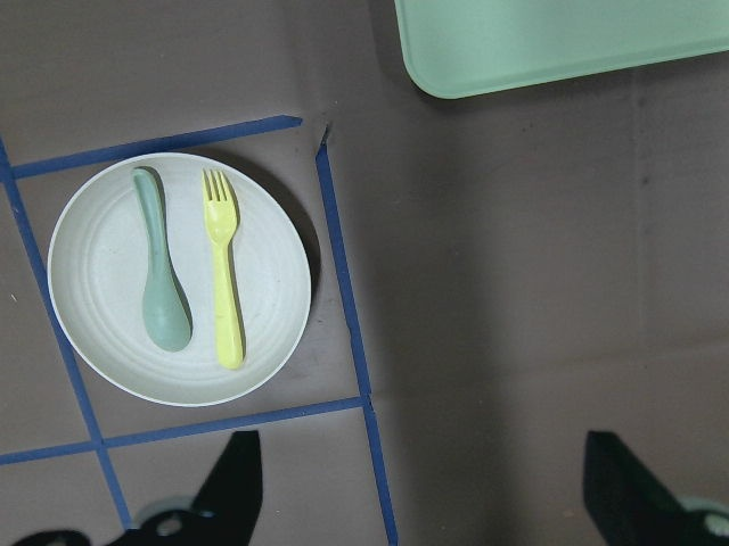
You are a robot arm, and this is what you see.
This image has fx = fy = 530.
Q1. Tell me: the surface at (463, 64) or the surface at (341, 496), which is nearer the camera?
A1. The surface at (463, 64)

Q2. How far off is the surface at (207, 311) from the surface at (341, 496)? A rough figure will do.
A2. About 212 mm

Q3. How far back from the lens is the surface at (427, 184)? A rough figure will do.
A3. About 417 mm

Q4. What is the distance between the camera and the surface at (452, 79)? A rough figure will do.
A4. About 395 mm

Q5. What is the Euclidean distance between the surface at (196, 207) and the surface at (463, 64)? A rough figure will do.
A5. About 230 mm

